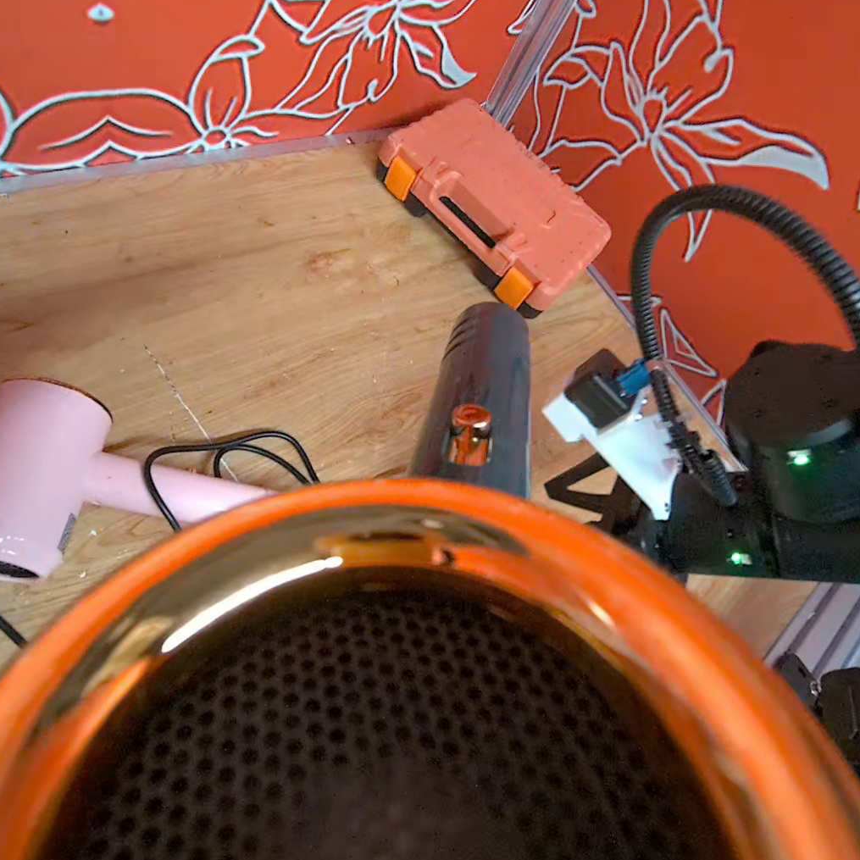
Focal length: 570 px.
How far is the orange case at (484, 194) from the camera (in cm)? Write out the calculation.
Real size ≈ 26.3 cm
Opposite edges: (413, 124), (573, 280)
Size in pixels = √((573 - 413)² + (280 - 124)²) = 223 px
Depth = focal length × real size / size in pixels = 570 × 26.3 / 223 = 67.2 cm
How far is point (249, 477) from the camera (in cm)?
47.6
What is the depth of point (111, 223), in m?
0.545
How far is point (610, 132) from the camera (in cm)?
78.6
